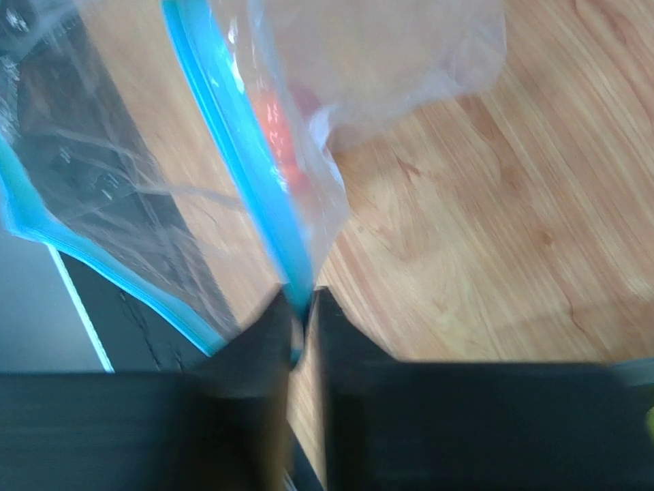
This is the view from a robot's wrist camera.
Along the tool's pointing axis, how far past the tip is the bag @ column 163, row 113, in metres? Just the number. 0.282
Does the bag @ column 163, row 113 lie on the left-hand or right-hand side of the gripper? left
